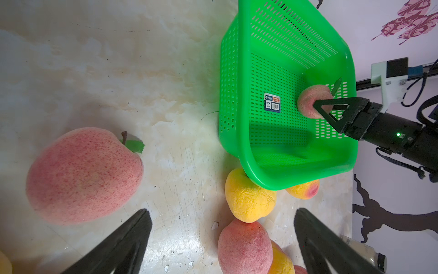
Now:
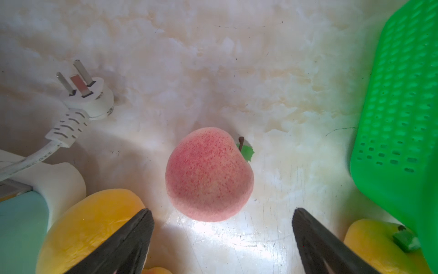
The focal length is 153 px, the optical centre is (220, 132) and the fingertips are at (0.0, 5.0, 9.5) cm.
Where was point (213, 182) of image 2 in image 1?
[92, 175]
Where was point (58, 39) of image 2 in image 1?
out of view
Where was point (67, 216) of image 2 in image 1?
out of view
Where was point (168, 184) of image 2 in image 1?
[32, 197]
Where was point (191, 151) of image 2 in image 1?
[59, 153]
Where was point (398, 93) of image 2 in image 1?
[233, 84]
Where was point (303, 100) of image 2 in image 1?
[179, 95]
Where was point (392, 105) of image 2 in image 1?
[232, 92]
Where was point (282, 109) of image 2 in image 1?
[164, 104]
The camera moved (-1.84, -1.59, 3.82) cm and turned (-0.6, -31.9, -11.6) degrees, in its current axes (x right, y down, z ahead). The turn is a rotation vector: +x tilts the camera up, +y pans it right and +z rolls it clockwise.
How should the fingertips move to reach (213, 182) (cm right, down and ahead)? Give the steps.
Same point in image 1: (92, 175)
Lens distortion: small
Without the rotation = (92, 175) rotated by (0.6, 31.9, 11.6) degrees = (194, 151)
Shift in y = 151 - 182 = -31 px
Pixels from centre = 151 - 132 = 19 px
Depth = (focal length * move down - pixels from centre * move ahead) / shift = (153 * (-1.59) - 19 * 3.82) / (-31) = (-243.27 - 72.58) / (-31) = -315.85 / (-31) = 10.2 cm
Right of the camera = (x - centre x) * depth / focal length = (213 - 220) * 10.2 / 153 = -0.5 cm
Down from the camera = (y - centre y) * depth / focal length = (182 - 132) * 10.2 / 153 = 3.3 cm
Offset = (right, down, depth) - fingertips = (-0.5, 3.3, 10.2) - (0.0, 5.0, 9.5) = (-0.5, -1.7, 0.7) cm
Would closing now pinch that exact spot? maybe
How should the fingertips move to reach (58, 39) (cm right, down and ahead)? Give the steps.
Same point in image 1: out of view, so can't triangulate
Estimated depth ~ 15.6 cm
Right of the camera ~ -16.6 cm
Down from the camera ~ -8.8 cm
Offset = (right, down, depth) - fingertips = (-16.6, -8.8, 15.6) - (0.0, 5.0, 9.5) = (-16.6, -13.8, 6.1) cm
Would closing now pinch that exact spot? no
